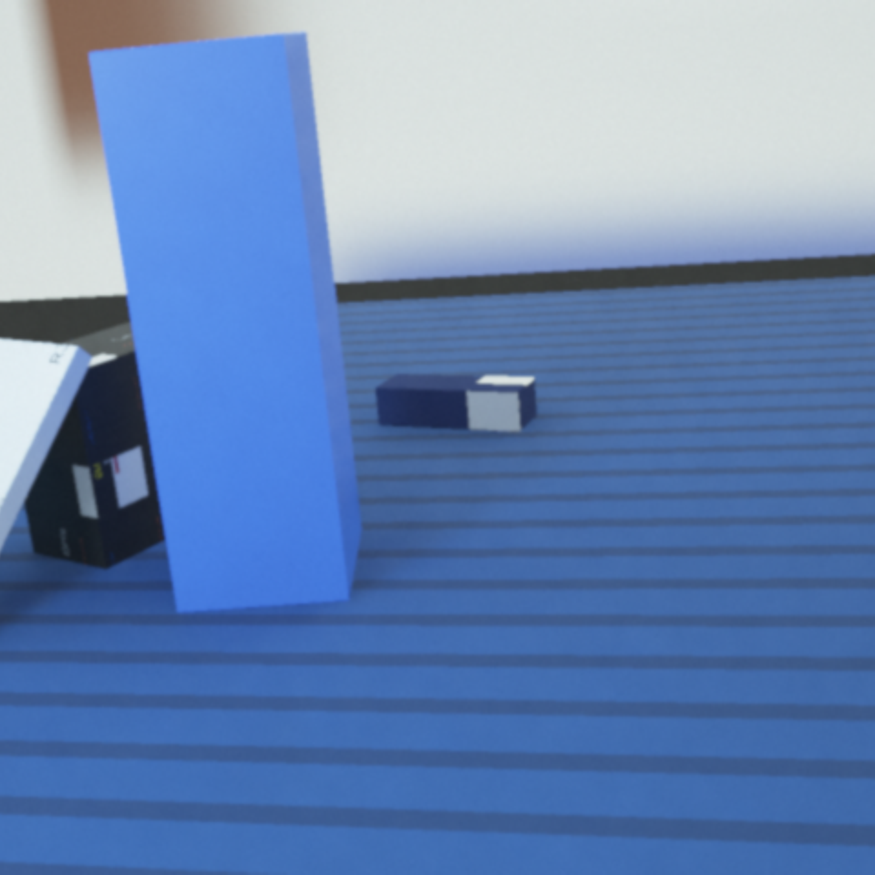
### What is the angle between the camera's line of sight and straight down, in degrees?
72

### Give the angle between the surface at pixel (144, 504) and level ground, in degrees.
90

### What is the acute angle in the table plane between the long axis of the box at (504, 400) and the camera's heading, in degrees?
65

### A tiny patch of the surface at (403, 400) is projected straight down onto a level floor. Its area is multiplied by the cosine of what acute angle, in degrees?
90

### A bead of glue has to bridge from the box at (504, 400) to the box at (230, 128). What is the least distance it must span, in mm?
169

